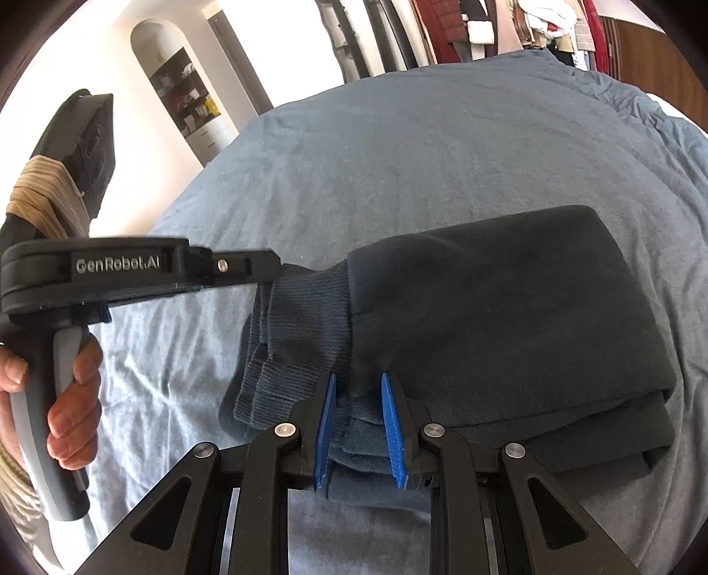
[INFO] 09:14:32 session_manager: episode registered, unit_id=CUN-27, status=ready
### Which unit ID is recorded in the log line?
The recorded unit ID is CUN-27.

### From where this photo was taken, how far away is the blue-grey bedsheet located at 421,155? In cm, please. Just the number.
32.2

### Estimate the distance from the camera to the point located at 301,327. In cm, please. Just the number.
14.3

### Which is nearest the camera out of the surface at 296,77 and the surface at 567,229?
surface at 567,229

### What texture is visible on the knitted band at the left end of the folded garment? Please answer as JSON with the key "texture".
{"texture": "ribbed"}

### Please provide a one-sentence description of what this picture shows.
A hand-held gripper with blue-tipped jaws is positioned at a dark folded garment lying on a blue-grey bedsheet, with clothes hanging in the background.

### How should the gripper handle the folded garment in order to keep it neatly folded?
It should grasp all the folded layers together and lift them gently while keeping them level.

